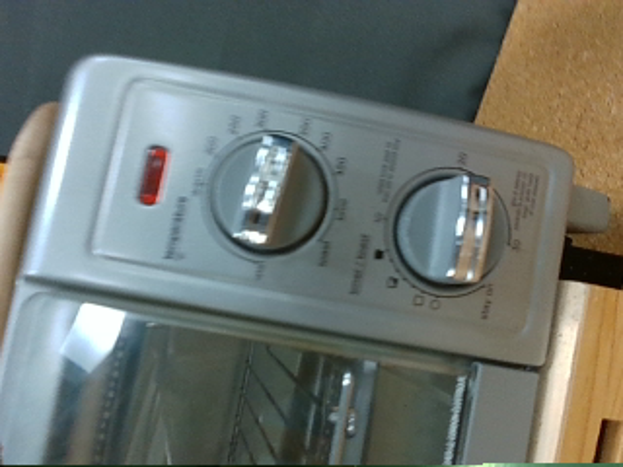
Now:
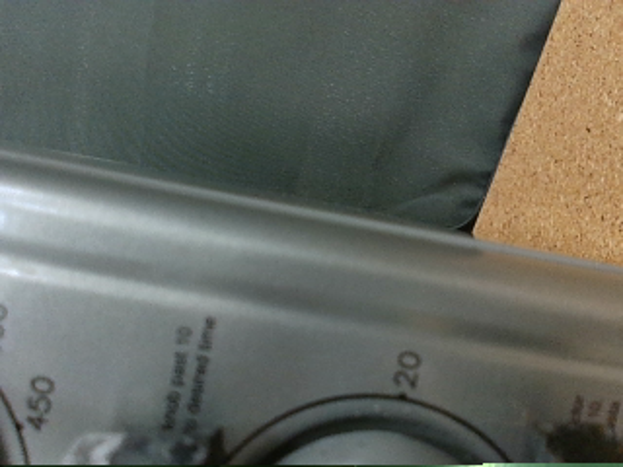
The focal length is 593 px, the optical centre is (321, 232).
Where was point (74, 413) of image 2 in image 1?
[352, 170]
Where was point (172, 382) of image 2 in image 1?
[384, 160]
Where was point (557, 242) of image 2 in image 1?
hidden
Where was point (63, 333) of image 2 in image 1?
[349, 142]
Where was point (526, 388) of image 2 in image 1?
[501, 167]
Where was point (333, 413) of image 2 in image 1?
[437, 174]
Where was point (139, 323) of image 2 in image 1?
[374, 140]
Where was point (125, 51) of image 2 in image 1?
hidden
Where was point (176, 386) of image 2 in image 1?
[385, 162]
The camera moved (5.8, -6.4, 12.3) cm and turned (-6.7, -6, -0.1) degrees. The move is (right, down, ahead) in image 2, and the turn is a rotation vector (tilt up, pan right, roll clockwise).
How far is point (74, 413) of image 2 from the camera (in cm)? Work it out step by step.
Same point in image 1: (352, 170)
Lens distortion: small
Without the rotation = (352, 170) rotated by (6.7, 6, 0.1) degrees = (416, 98)
Disparity in x = 416 - 74 = 342 px
Pixels from centre = 416 - 321 = 95 px
Depth = (focal length · move right - pixels from centre · move ahead) / disparity = (593 · 5.8 - 95 · 12.3) / 342 = (3439.4 - 1168.5) / 342 = 2270.9 / 342 = 6.6 cm
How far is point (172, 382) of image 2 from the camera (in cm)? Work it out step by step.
Same point in image 1: (384, 160)
Lens distortion: small
Without the rotation = (384, 160) rotated by (6.7, 6, 0.1) degrees = (450, 87)
Disparity in y = 87 - 382 = -295 px
Pixels from centre = 87 - 232 = -145 px
Depth = (focal length · move down - pixels from centre · move ahead) / disparity = (593 · (-6.4) - (-145) · 12.3) / (-295) = (-3795.2 - (-1783.5)) / (-295) = -2011.7 / (-295) = 6.8 cm
